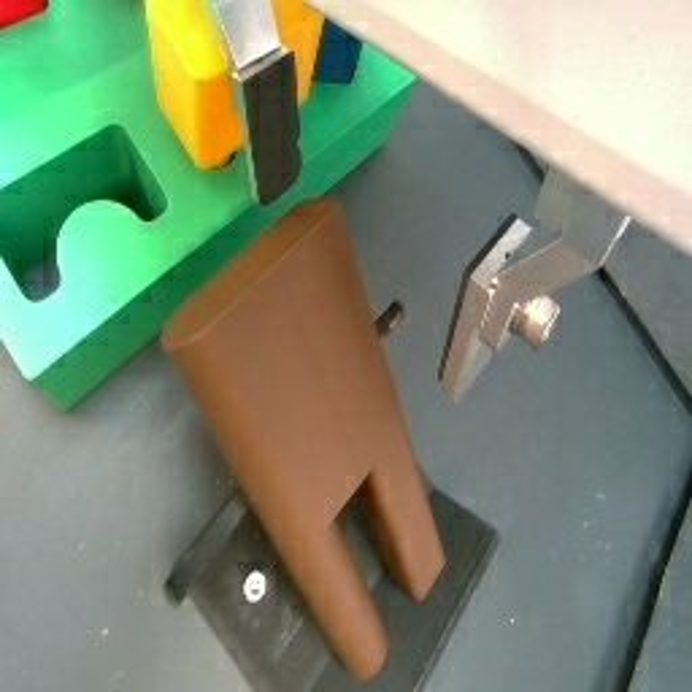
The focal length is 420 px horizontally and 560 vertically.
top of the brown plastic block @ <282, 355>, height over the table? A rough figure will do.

0.11 m

